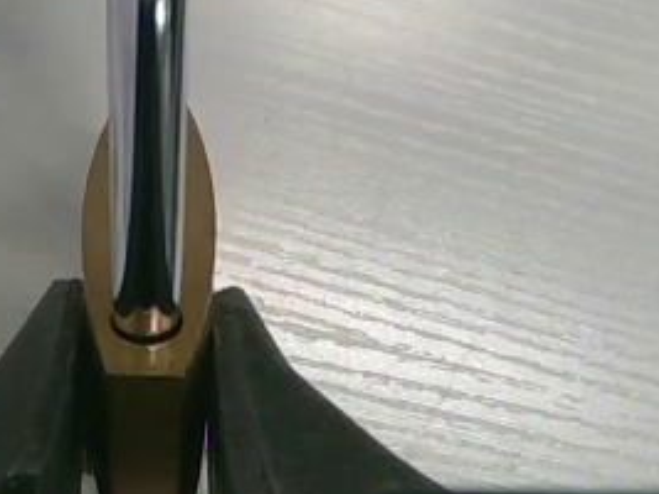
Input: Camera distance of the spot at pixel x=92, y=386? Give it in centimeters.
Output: It's 11.0 cm away.
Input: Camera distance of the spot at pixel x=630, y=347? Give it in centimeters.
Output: It's 19.6 cm away.
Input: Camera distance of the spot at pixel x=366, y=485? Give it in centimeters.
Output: It's 7.9 cm away.
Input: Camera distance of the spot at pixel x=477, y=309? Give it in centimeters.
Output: It's 19.2 cm away.
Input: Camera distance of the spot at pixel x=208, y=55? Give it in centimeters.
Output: It's 18.8 cm away.
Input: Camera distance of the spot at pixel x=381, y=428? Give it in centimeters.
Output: It's 18.5 cm away.
